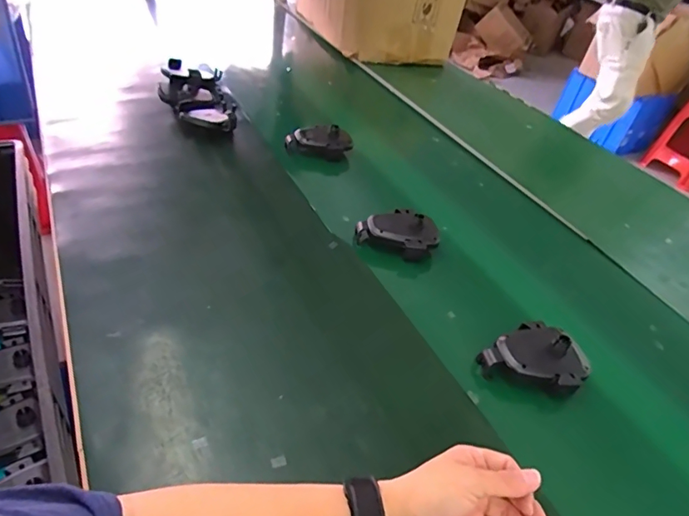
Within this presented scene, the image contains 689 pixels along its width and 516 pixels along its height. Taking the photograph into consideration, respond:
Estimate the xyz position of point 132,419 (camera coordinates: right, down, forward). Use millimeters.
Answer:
(-189, 145, 426)

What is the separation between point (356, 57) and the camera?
115.7 cm

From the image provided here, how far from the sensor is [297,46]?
1.29m

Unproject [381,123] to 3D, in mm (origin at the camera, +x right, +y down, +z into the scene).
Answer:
(100, -364, 1291)

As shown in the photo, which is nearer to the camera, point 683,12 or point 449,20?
point 449,20

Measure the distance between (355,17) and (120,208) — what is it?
29.48 inches

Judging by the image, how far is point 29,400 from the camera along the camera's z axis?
58.3 cm

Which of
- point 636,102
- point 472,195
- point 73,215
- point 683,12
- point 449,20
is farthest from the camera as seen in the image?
point 636,102

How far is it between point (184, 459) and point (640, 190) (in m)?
0.94

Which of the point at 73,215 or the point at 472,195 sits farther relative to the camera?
the point at 472,195

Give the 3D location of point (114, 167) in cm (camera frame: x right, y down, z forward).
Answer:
(-34.3, -13.5, 71.2)

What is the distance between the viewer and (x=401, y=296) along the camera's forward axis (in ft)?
2.05

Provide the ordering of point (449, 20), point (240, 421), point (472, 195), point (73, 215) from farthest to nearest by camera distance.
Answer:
point (449, 20), point (472, 195), point (73, 215), point (240, 421)

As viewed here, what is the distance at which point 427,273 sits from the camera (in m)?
0.68

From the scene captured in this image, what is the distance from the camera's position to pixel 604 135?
227.0 centimetres

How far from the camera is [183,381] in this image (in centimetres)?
46.5

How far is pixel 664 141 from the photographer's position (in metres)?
2.26

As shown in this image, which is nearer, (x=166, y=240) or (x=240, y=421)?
(x=240, y=421)

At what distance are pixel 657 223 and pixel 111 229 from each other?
87.4 cm

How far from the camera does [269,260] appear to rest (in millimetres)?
592

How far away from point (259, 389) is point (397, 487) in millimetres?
170

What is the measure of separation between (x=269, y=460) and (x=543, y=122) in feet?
3.50

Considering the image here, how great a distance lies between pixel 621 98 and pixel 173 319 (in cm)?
182.5
